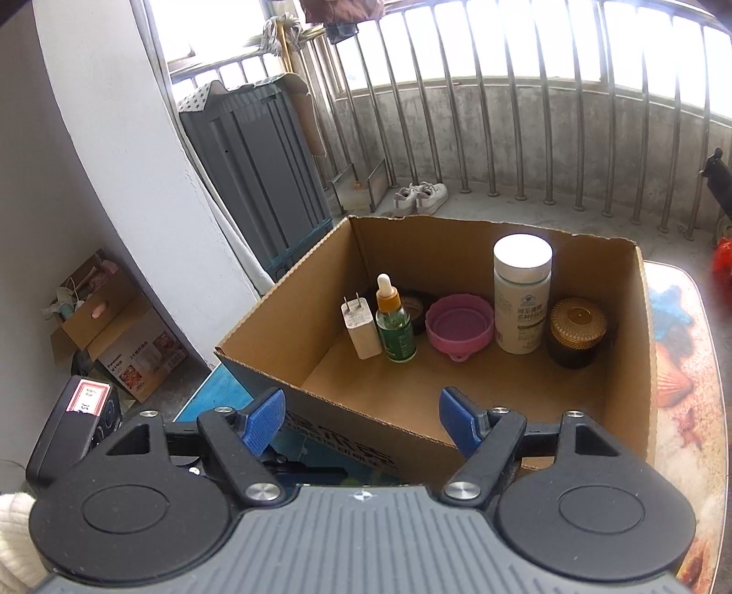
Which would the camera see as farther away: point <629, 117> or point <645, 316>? point <629, 117>
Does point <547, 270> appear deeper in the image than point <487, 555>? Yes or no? yes
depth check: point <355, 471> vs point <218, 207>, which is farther point <218, 207>
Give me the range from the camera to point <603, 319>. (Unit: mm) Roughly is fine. approximately 255 mm
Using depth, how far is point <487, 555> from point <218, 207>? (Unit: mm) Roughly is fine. approximately 1134 mm
